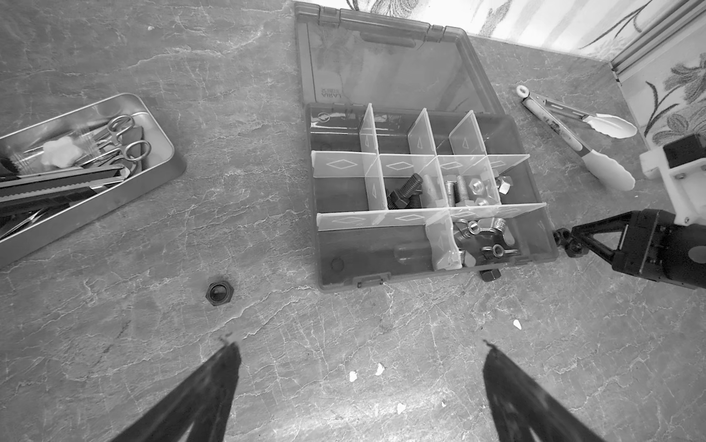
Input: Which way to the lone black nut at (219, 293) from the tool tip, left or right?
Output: Left.
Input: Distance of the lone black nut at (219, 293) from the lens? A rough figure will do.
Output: About 10 inches.
